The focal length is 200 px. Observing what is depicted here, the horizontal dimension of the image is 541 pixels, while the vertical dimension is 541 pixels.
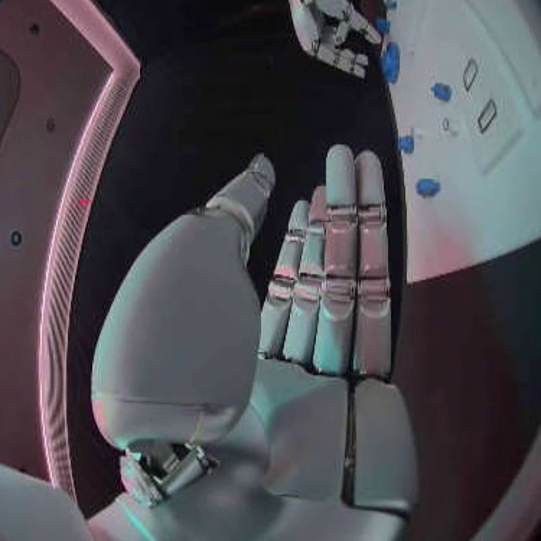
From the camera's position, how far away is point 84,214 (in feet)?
2.963

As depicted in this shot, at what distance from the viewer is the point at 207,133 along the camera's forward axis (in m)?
0.732

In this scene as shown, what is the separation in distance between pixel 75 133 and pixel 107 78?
1.458 ft

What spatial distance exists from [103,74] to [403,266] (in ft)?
6.201

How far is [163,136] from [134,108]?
0.571 metres

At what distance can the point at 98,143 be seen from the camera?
3.053 feet

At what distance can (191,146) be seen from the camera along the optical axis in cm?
74.8

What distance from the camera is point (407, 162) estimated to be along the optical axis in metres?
0.220

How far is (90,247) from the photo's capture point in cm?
88.3

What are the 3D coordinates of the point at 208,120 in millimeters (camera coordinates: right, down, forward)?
(-265, -531, 741)

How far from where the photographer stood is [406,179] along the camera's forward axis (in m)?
0.227

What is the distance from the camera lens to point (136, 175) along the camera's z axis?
0.840 meters

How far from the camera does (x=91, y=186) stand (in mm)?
930

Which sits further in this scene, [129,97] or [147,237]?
[129,97]

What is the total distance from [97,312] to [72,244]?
471 mm

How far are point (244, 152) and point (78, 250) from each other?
1.182 metres

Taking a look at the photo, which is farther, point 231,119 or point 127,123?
point 127,123

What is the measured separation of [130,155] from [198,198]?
66.9 centimetres

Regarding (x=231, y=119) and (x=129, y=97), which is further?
(x=129, y=97)

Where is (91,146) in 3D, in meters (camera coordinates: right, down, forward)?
(-1.227, -0.670, 0.887)

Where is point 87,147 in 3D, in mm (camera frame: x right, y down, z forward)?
(-1240, -652, 860)
